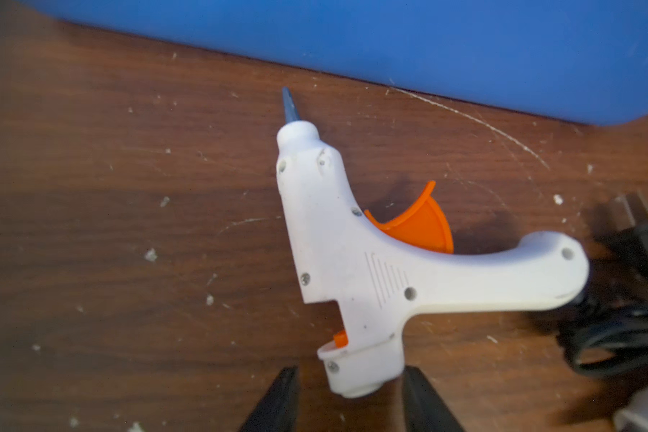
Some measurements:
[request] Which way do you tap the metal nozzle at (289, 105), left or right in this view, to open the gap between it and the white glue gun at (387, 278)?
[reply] Left.
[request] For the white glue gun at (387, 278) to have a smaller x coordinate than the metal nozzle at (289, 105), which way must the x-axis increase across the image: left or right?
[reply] Left.
